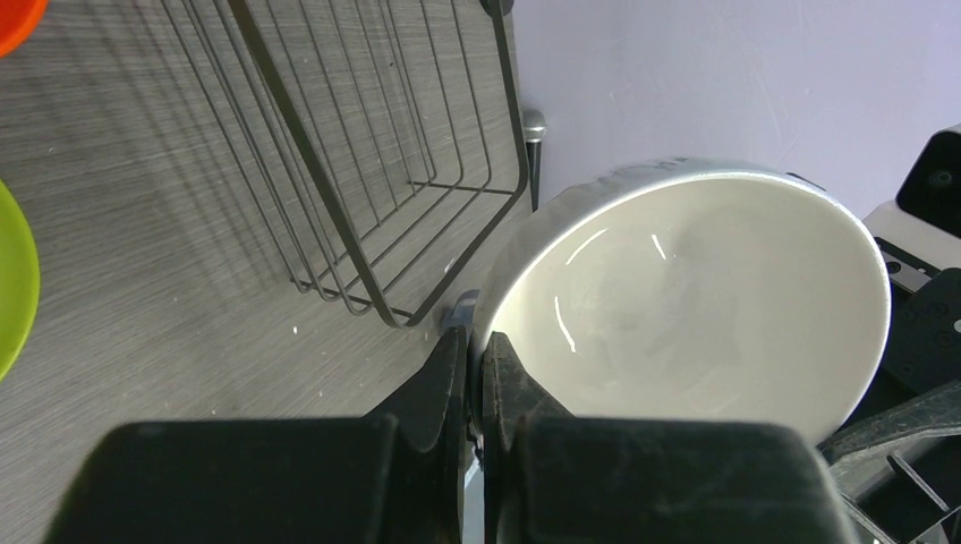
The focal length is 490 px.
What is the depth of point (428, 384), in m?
0.094
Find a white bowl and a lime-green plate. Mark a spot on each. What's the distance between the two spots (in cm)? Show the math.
White bowl: at (686, 295), depth: about 17.3 cm
Lime-green plate: at (18, 248), depth: about 20.9 cm
Offset across the image: about 27.3 cm
Depth offset = 20.9 - 17.3 = 3.6 cm
Distance = sqrt(offset across the image^2 + depth offset^2) = sqrt(27.3^2 + 3.6^2) = 27.5 cm
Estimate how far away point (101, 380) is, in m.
0.254
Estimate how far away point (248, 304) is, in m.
0.333
